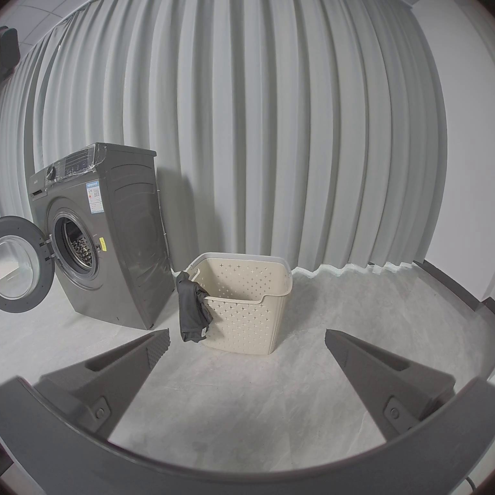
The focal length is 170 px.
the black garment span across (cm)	9.2
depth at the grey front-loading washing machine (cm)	50.5
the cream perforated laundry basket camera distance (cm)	51.9
